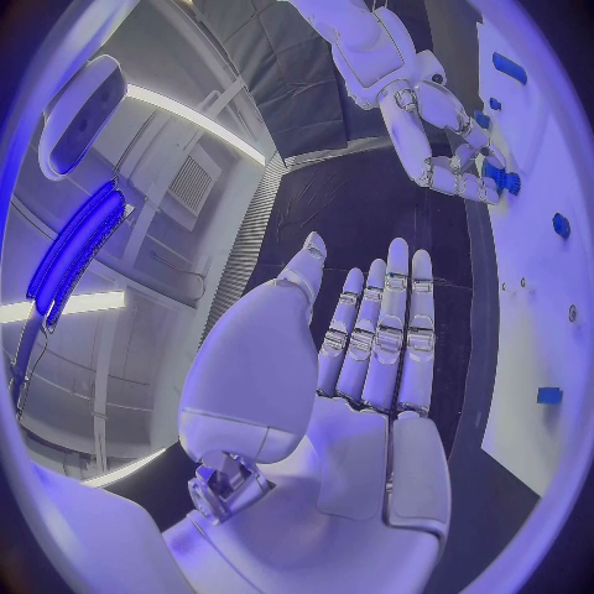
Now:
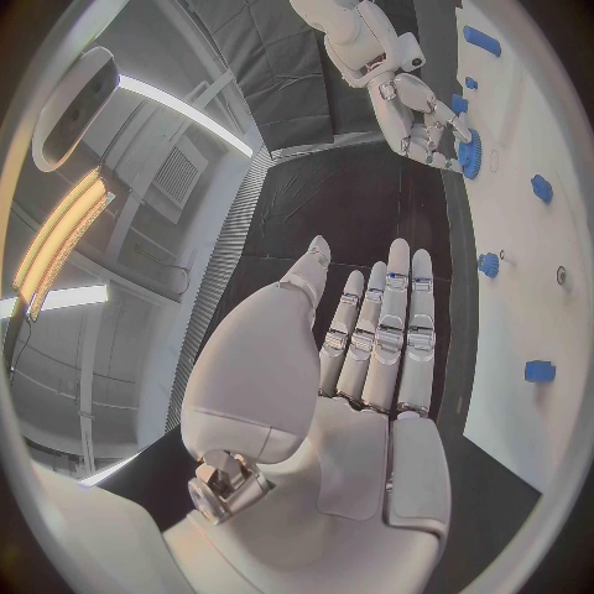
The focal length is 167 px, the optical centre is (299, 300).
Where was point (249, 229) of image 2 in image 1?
[264, 237]
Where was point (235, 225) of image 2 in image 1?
[250, 233]
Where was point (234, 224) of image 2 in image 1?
[249, 232]
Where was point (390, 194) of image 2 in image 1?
[406, 201]
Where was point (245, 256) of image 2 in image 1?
[261, 264]
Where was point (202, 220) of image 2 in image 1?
[217, 228]
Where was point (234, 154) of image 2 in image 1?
[247, 161]
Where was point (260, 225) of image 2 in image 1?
[276, 233]
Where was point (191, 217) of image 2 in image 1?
[206, 224]
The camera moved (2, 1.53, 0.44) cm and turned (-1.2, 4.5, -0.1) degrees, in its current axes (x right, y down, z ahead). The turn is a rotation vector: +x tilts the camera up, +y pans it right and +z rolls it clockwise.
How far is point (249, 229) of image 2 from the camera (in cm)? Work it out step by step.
Same point in image 1: (264, 237)
Lens distortion: too large to triangulate
Depth by eye ≈ 126.5 cm
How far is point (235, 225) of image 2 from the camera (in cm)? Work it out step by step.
Same point in image 1: (250, 233)
Lens distortion: too large to triangulate
Depth by eye ≈ 141.8 cm
